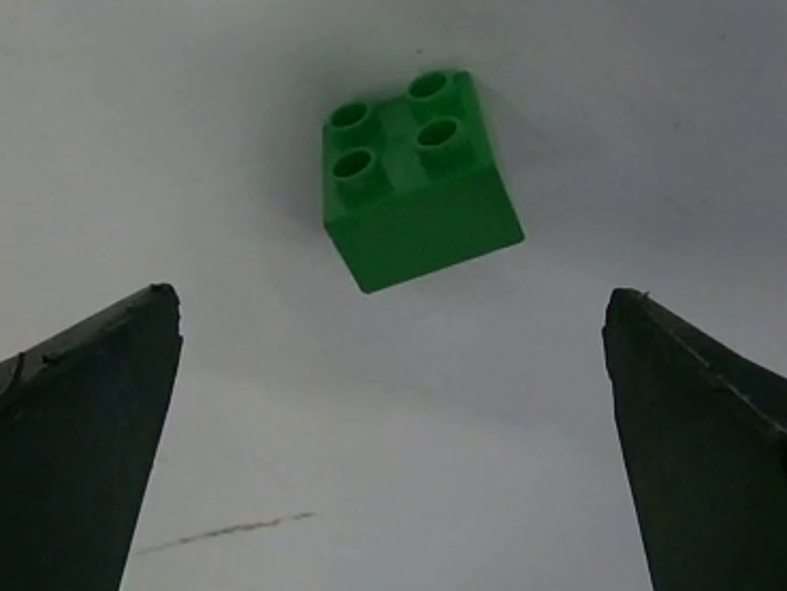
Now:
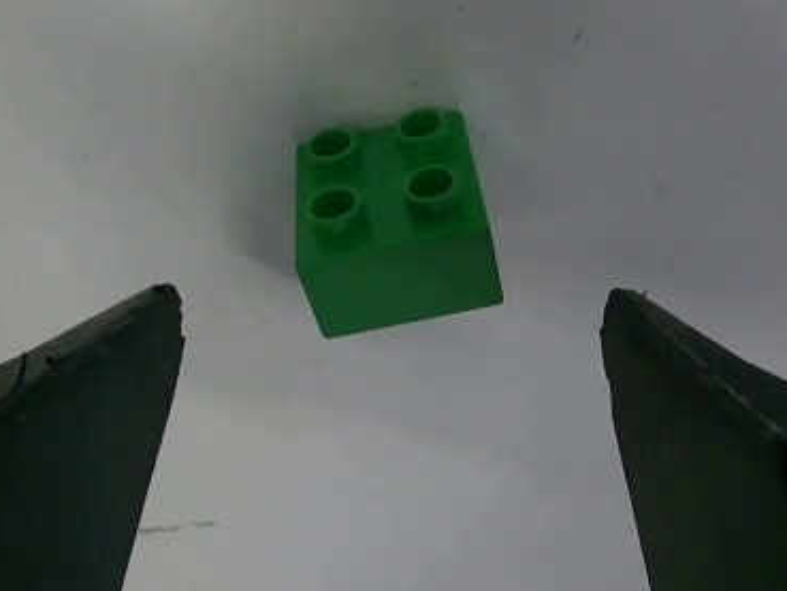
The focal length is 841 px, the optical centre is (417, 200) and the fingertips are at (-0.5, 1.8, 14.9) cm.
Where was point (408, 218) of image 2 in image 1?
[422, 168]
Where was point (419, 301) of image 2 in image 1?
[443, 247]
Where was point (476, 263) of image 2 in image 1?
[490, 202]
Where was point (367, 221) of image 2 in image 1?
[384, 174]
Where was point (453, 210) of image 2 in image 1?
[461, 154]
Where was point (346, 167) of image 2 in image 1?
[365, 132]
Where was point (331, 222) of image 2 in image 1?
[351, 179]
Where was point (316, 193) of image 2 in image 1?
[338, 157]
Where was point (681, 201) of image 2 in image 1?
[700, 135]
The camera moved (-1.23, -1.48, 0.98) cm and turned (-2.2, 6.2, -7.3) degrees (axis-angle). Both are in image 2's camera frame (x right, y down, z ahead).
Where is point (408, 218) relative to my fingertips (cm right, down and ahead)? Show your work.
Same point in image 1: (422, 168)
Lens distortion: small
With the camera's turn undone = (422, 168) rotated by (2.2, -6.2, 7.3) degrees = (337, 130)
Shift in y = 130 - 218 = -88 px
Pixels from centre = 130 - 200 = -70 px
Depth = (focal length × move down - pixels from centre × move ahead) / shift = (841 × (-1.48) - (-70) × 0.98) / (-88) = (-1244.68 - (-68.6)) / (-88) = -1176.08 / (-88) = 13.4 cm
Right of the camera = (x - centre x) × depth / focal length = (408 - 417) × 13.4 / 841 = -0.1 cm
Down from the camera = (y - centre y) × depth / focal length = (218 - 200) × 13.4 / 841 = 0.3 cm
Offset = (right, down, depth) - fingertips = (-0.1, 0.3, 13.4) - (-0.5, 1.8, 14.9) = (0.4, -1.5, -1.5) cm
Between the fingers? no
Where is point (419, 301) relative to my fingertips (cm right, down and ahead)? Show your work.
Same point in image 1: (443, 247)
Lens distortion: small
With the camera's turn undone = (443, 247) rotated by (2.2, -6.2, 7.3) degrees = (348, 212)
Shift in y = 212 - 301 = -89 px
Pixels from centre = 212 - 200 = 12 px
Depth = (focal length × move down - pixels from centre × move ahead) / shift = (841 × (-1.48) - 12 × 0.98) / (-89) = (-1244.68 - 11.76) / (-89) = -1256.44 / (-89) = 14.1 cm
Right of the camera = (x - centre x) × depth / focal length = (419 - 417) × 14.1 / 841 = 0.0 cm
Down from the camera = (y - centre y) × depth / focal length = (301 - 200) × 14.1 / 841 = 1.7 cm
Offset = (right, down, depth) - fingertips = (0.0, 1.7, 14.1) - (-0.5, 1.8, 14.9) = (0.5, -0.1, -0.8) cm
Between the fingers? yes
